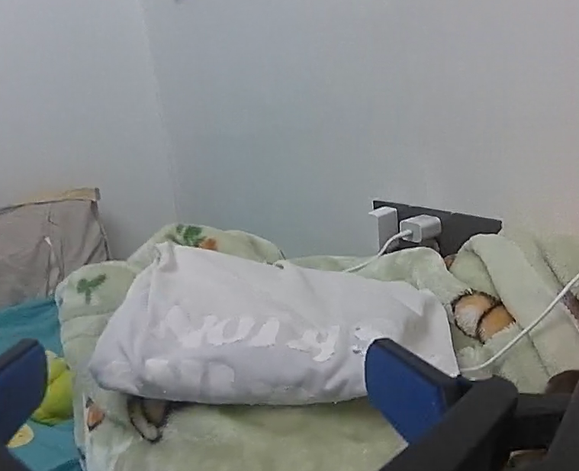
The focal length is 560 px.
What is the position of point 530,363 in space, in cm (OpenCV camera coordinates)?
(19.8, 10.4, 42.6)

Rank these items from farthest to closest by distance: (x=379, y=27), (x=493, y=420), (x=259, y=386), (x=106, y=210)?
(x=106, y=210) > (x=379, y=27) > (x=259, y=386) > (x=493, y=420)

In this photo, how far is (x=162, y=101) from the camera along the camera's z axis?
161.0cm

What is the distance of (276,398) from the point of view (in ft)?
1.250

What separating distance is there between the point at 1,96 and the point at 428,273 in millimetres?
1344

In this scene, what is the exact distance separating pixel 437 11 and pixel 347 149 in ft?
1.001

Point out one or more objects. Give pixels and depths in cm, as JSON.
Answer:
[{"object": "wall socket", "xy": [435, 227], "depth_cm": 76.5}]

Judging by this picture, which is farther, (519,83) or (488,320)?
(519,83)

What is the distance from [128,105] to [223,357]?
138.5cm

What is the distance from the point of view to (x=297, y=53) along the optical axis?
0.991m

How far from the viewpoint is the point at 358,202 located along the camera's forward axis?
95.9 cm

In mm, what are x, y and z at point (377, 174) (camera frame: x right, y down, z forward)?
(142, -96, 897)

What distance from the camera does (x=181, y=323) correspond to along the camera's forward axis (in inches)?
16.88

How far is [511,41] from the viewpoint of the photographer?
61.7 centimetres

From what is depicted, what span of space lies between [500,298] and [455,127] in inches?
11.97

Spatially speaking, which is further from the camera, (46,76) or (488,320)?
(46,76)

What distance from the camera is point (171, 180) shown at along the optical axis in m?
1.712

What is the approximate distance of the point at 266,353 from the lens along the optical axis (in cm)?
38.9
